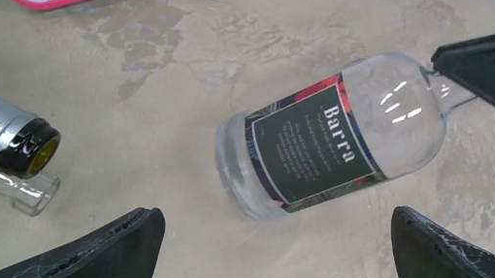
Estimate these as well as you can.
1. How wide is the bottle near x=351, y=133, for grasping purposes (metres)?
0.077 m
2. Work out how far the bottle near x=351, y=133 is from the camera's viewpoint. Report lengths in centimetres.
26.1 cm
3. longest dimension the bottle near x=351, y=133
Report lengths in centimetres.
17.6 cm
